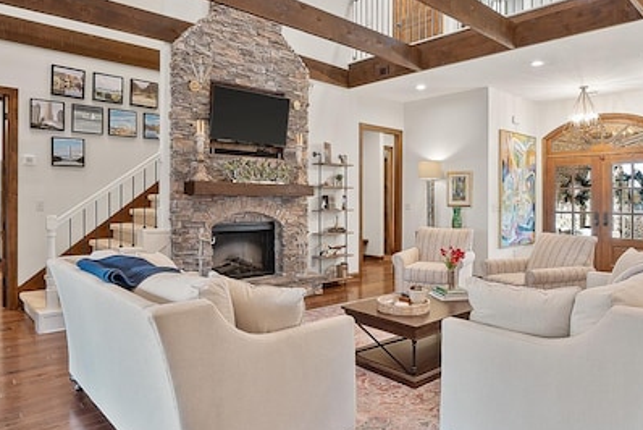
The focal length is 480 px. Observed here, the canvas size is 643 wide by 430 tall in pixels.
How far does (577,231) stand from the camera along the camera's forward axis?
753cm

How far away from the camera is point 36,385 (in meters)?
3.47

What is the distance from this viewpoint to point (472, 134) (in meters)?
7.09

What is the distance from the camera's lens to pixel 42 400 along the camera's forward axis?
10.6 ft

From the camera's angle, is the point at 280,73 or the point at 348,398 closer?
the point at 348,398

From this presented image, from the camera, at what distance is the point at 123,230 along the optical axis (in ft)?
19.2

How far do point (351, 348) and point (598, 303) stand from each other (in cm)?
113

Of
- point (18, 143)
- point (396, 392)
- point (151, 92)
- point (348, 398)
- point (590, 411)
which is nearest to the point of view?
point (590, 411)

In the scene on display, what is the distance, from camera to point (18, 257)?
5.61m

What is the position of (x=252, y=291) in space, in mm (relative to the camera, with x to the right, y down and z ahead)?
(-313, 352, 2295)

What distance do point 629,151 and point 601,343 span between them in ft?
21.1

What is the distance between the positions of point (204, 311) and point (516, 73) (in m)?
5.68

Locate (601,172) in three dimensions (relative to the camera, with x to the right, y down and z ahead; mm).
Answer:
(4366, -670, 7163)

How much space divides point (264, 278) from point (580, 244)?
3.63 m

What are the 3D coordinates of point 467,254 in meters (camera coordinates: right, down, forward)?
(1.75, 0.46, 5.64)

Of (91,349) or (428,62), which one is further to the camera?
(428,62)

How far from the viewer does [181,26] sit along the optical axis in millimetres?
5378

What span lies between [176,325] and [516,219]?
6.64 m

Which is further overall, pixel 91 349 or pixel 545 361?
pixel 91 349

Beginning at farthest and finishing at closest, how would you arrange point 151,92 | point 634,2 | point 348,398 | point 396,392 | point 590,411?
point 151,92 → point 634,2 → point 396,392 → point 348,398 → point 590,411

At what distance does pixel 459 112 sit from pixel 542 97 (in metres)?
1.47

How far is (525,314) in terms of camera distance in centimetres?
209

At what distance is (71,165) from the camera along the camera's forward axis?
603 centimetres
